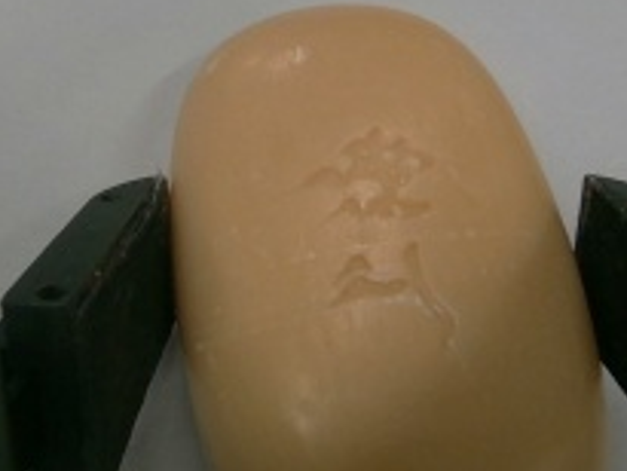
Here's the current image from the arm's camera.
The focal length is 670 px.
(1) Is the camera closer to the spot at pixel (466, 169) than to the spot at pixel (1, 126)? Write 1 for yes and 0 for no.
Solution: 1
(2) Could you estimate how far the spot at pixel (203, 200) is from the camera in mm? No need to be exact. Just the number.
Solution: 87
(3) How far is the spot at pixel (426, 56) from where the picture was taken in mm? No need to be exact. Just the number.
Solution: 94
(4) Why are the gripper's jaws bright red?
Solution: The jaws aren't bright red; they are a very dark, blackish green.
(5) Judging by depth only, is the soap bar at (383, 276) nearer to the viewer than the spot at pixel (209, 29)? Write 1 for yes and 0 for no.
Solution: 1
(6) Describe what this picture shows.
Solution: A rounded, orange-tan object that looks like a bar of soap, with marks pressed into its surface, sits between two dark gripper jaws against a plain pale grey background.
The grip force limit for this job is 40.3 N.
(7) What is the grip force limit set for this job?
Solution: 40.3 N
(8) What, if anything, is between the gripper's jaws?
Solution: A smooth, rounded object that looks like a bar of soap is between the jaws.
